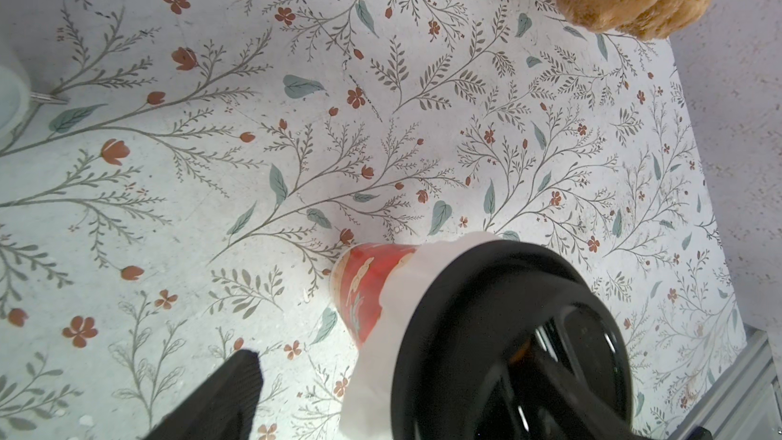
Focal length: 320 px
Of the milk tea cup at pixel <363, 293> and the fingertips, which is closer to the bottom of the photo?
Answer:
the fingertips
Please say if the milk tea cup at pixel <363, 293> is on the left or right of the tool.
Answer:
left
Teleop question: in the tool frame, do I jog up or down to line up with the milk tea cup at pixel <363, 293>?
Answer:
down
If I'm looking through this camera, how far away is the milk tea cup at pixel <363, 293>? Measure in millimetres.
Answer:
183 mm
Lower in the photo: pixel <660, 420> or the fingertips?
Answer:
pixel <660, 420>
